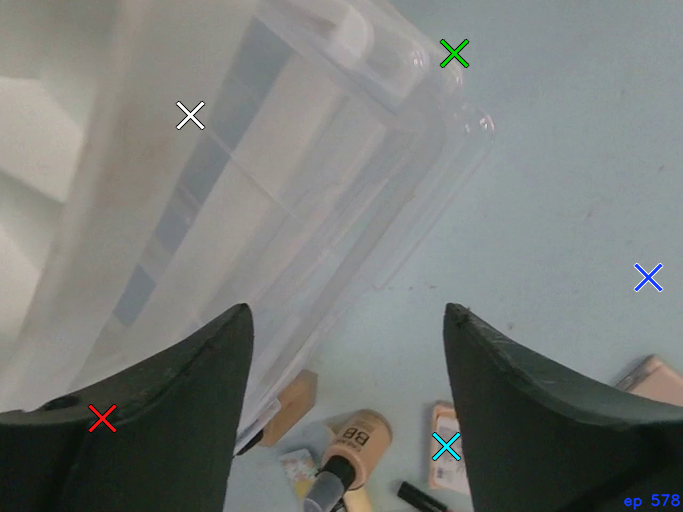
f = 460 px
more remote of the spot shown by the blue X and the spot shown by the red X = spot shown by the blue X
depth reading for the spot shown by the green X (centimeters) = 27.6
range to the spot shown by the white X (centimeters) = 12.0
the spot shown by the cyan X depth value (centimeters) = 32.8
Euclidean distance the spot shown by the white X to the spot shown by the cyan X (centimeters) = 29.5
